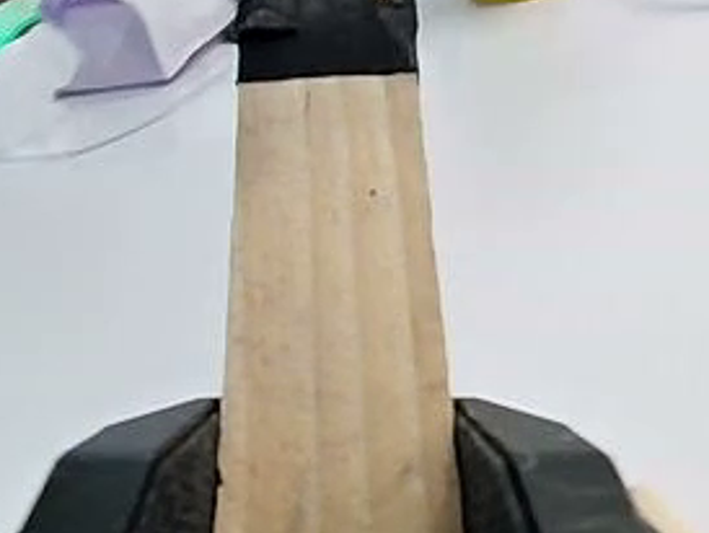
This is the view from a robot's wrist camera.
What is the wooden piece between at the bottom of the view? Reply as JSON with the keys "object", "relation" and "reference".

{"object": "wooden piece", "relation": "between", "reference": "two dark gripper fingers"}

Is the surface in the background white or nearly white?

Yes, the background surface is a pale, nearly white colour.

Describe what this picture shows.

A flat wooden piece with a black-covered far end sits between two dark gripper fingers above a pale white surface, with some purple and white material at the upper left.

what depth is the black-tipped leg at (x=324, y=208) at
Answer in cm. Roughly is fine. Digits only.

12

